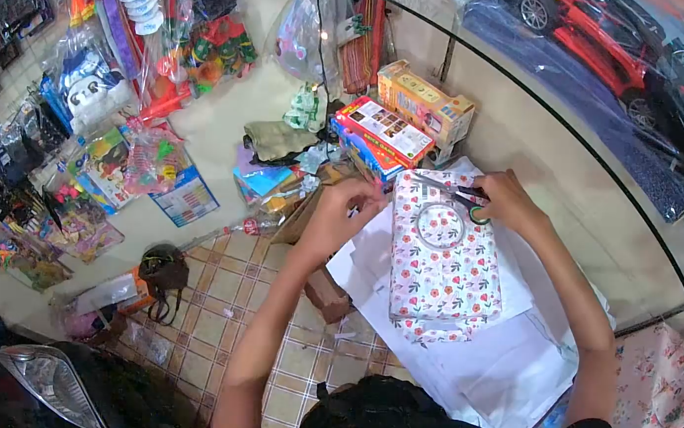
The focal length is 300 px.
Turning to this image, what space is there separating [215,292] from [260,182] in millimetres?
787

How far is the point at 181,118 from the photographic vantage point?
1.038m

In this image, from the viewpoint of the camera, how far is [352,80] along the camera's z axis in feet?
2.266

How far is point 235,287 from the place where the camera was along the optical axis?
155.3 centimetres

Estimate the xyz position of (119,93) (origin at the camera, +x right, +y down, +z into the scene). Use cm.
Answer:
(-61.8, -32.9, 62.0)

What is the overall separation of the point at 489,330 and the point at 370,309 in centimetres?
22.5

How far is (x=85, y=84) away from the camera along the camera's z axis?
540 millimetres

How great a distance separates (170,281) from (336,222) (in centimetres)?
153.7

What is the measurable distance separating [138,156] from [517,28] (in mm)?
1165

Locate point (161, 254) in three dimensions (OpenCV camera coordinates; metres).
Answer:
(-1.006, 0.228, 1.466)

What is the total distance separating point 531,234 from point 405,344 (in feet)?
0.928

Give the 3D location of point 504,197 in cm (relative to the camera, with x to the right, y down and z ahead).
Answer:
(22.4, -2.3, 37.6)

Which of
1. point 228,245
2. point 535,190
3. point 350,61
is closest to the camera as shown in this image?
point 535,190

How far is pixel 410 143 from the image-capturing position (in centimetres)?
54.5

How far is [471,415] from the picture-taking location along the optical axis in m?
0.417

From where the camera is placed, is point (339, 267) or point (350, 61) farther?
point (350, 61)

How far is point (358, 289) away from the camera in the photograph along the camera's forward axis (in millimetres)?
562

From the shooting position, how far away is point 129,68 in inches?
24.95

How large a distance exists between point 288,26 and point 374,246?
2.007ft

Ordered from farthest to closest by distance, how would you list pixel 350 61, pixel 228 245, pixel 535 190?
pixel 228 245 → pixel 350 61 → pixel 535 190

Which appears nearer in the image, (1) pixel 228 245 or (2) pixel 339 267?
(2) pixel 339 267

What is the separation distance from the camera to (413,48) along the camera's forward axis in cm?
59.4
